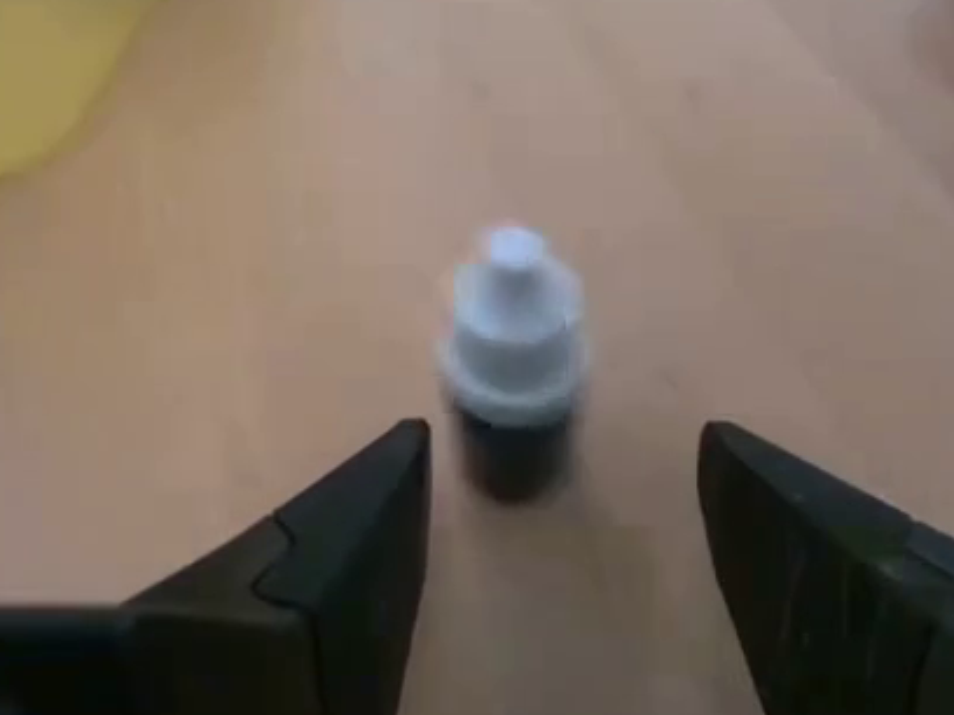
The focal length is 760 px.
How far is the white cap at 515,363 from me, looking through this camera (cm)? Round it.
8
